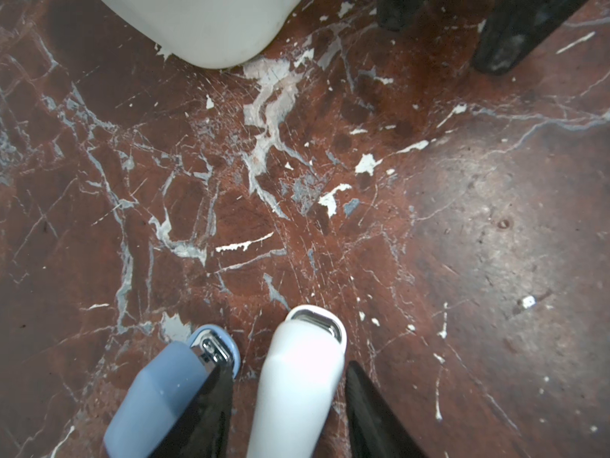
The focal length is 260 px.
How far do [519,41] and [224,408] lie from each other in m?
0.138

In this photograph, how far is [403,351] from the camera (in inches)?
4.42

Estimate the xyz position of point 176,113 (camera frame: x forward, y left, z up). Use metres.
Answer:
(0.147, 0.077, 0.064)

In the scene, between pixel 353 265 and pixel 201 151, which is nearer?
pixel 353 265

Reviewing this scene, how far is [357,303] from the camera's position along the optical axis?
0.387ft

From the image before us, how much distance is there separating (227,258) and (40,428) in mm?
142

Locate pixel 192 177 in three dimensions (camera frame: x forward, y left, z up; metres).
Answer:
(0.140, 0.063, 0.027)

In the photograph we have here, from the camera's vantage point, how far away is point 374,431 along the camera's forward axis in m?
0.063

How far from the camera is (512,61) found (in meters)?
0.084

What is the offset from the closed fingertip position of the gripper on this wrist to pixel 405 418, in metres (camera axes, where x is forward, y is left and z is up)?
(0.015, -0.048, -0.022)

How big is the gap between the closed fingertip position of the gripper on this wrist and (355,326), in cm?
3.8

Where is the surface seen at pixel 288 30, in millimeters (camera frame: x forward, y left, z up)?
(142, 10, 103)

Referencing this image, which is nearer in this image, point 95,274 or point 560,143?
point 560,143

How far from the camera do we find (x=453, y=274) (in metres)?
0.113

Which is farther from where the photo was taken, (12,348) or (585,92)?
(12,348)

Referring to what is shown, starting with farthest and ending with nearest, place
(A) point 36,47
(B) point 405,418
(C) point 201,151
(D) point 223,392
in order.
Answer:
(A) point 36,47, (C) point 201,151, (B) point 405,418, (D) point 223,392

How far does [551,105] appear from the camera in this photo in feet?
0.381

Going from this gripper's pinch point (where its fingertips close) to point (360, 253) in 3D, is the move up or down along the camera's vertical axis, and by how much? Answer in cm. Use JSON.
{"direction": "up", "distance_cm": 4.0}

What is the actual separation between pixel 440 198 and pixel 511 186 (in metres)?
0.028

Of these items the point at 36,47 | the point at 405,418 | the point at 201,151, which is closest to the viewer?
the point at 405,418

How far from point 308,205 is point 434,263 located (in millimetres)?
61

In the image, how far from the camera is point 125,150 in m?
0.150

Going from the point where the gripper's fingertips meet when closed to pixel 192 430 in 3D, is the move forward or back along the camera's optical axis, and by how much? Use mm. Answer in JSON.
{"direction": "back", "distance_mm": 32}

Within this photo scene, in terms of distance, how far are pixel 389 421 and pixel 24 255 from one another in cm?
22.0

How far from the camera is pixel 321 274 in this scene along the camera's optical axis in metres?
0.122

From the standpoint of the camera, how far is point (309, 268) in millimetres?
123

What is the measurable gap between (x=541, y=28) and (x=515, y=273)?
0.079m
